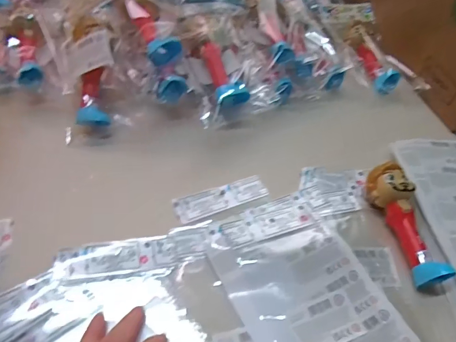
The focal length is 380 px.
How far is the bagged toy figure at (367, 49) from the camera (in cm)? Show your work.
Endpoints: (319, 0), (429, 87)
True span ≈ 20.4 cm
Span in pixels = √((429 - 319)² + (87 - 0)²) = 140 px
Depth = focal length · true span / span in pixels = 380 · 20.4 / 140 = 55.4 cm
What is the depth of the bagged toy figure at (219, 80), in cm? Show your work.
Endpoints: (179, 19), (237, 116)
True span ≈ 13.3 cm
Span in pixels = √((237 - 179)² + (116 - 19)²) = 113 px
Depth = focal length · true span / span in pixels = 380 · 13.3 / 113 = 44.7 cm
